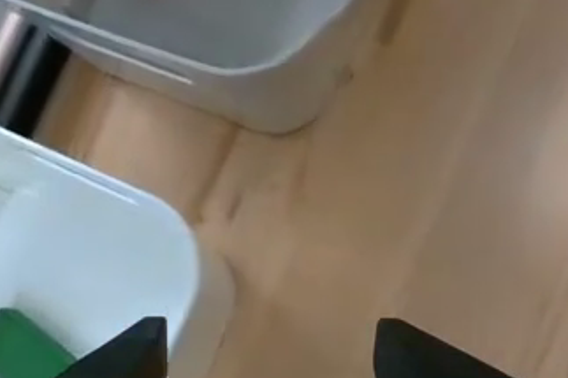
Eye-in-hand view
Operator: How far is the green block at x=20, y=354 from the end effector fingertips? In m, please. Round it. Tell me briefly.
Robot: About 0.17 m straight-line.
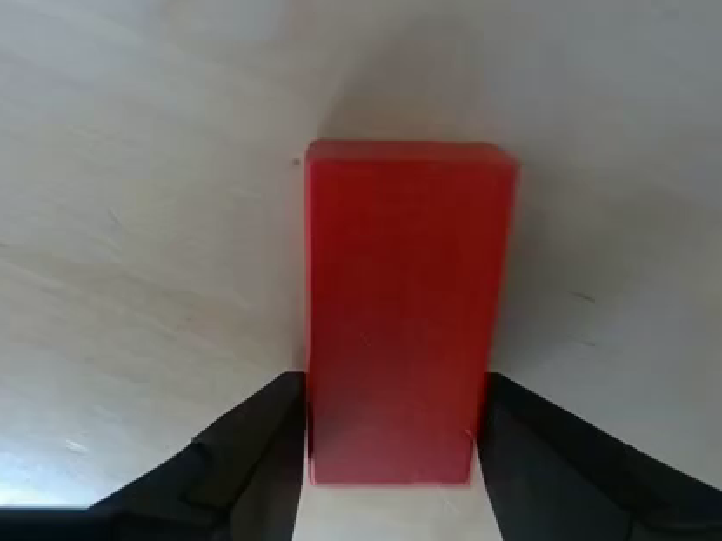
Operator: How far is the red block at x=407, y=200 from the end effector fingertips? In m, please. Round it. Tell me briefly.
Robot: About 0.04 m straight-line.
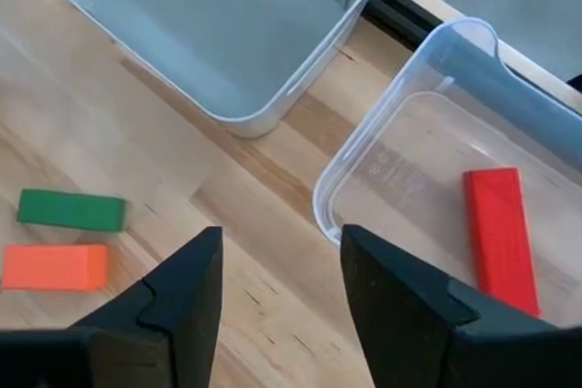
Operator: How far is the green block at x=88, y=212 from the end effector fingertips? In m, please. Round it. Tell me briefly.
Robot: About 0.22 m straight-line.
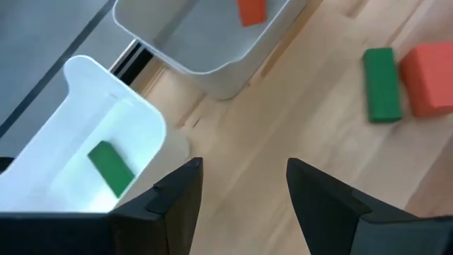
Operator: How far is the red block at x=427, y=63 from the end effector fingertips? In m, please. Round it. Tell me briefly.
Robot: About 0.20 m straight-line.
